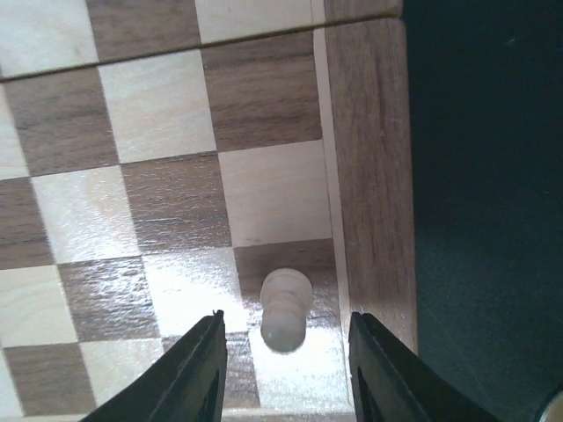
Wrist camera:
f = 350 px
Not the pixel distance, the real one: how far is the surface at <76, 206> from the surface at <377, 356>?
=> Straight-line distance, the surface at <76, 206> to the surface at <377, 356>: 9.8 cm.
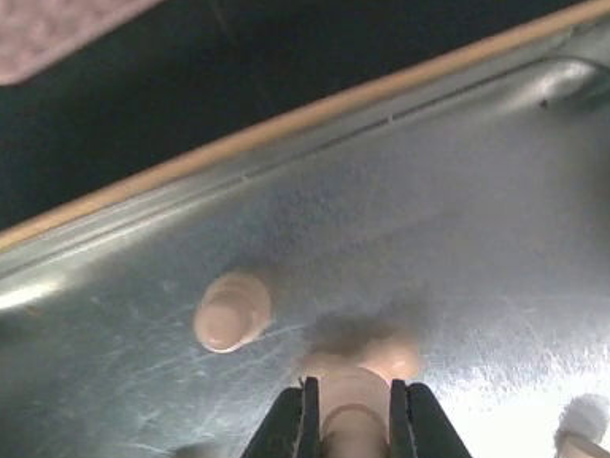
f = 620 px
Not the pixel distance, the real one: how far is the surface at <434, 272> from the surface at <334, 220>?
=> Straight-line distance, the surface at <434, 272> to the surface at <334, 220>: 2.8 cm.
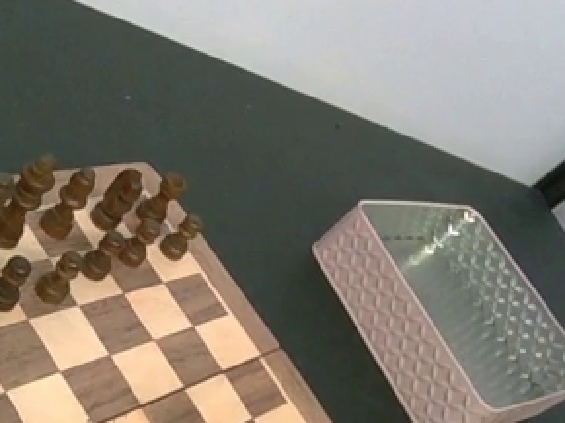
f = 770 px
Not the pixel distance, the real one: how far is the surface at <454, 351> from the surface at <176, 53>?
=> Straight-line distance, the surface at <454, 351> to the surface at <176, 53>: 32.9 cm.
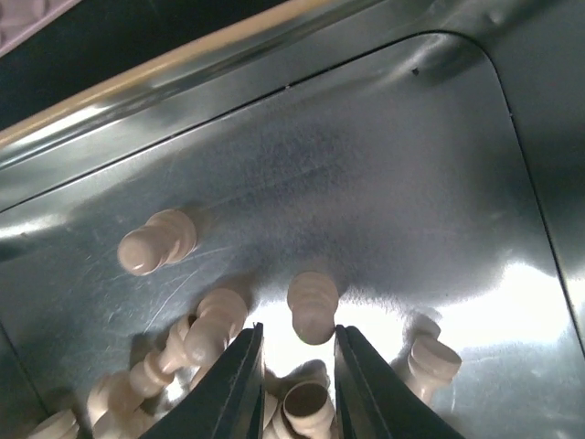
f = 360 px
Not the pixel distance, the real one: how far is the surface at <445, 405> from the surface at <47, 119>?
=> Straight-line distance, the surface at <445, 405> to the surface at <47, 119>: 13.6 cm.
